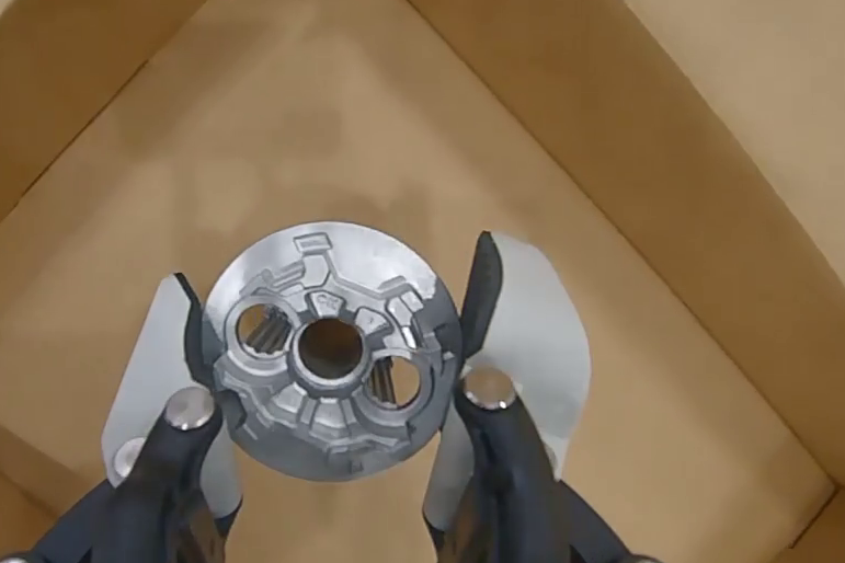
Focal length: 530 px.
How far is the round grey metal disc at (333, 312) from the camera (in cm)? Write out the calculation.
True size ≈ 5.4 cm
Edges: (333, 222), (333, 479)
Apparent size = 479 - 222 = 257 px
Distance = focal length × true size / apparent size = 530 × 5.4 / 257 = 11.1 cm
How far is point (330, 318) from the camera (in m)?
0.111
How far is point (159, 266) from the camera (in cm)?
16.8
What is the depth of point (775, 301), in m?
0.146
